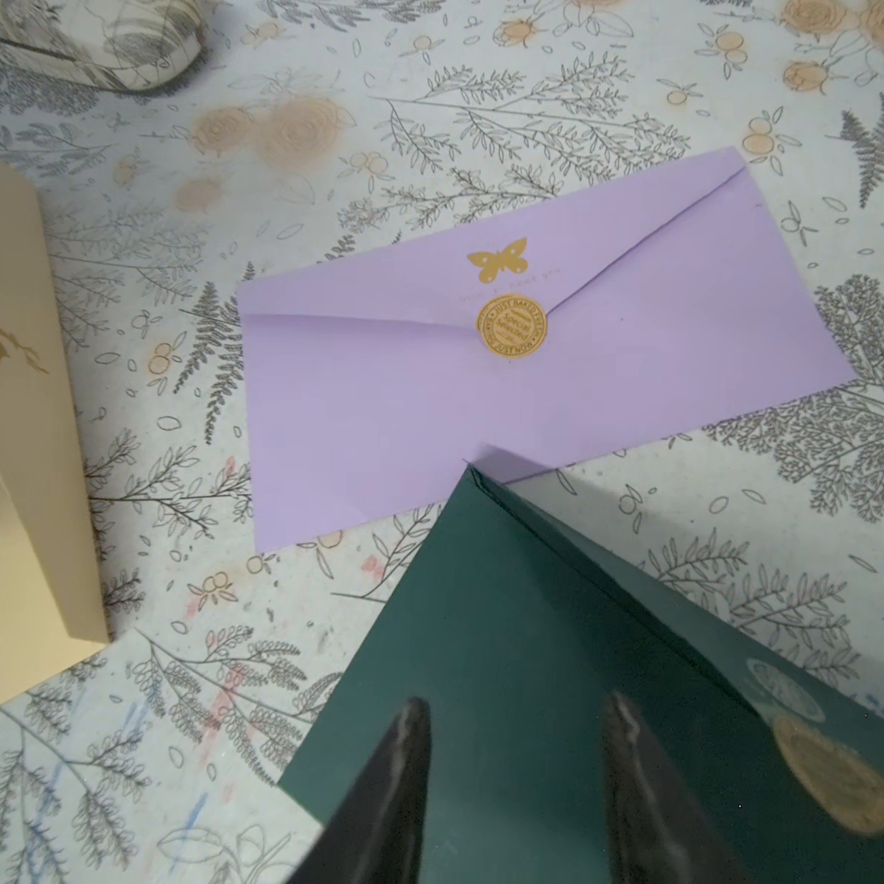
Question: Should the gripper translate right or left in the image frame to increase separation from the gold seal?
A: right
B: left
Answer: B

Question: Vertically in the image, from the lilac envelope at (x=503, y=397) to the dark green envelope at (x=543, y=650): up or down?
A: up
B: down
Answer: B

Question: Getting the lilac envelope at (x=503, y=397) to the gold seal means moving it which way on screen, right or left?
A: right
B: left
Answer: A

Question: which direction does the gold seal need to be dragged to reach the dark green envelope at (x=543, y=650), right or left?
A: right
B: left
Answer: B

Question: Quick one: in the image, is the gold seal down or up from the lilac envelope at (x=503, y=397)?
A: up
B: down
Answer: B

Question: When the lilac envelope at (x=503, y=397) is moved over to the gold seal, does it end up farther from the camera or closer to it?
A: farther
B: closer
Answer: B

